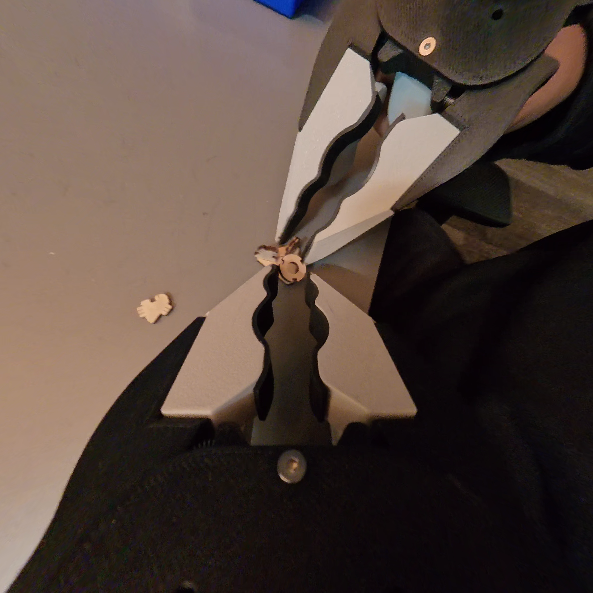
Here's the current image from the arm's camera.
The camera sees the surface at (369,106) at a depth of 12 cm.
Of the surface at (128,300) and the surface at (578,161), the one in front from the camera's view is the surface at (128,300).
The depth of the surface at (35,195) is 15 cm.
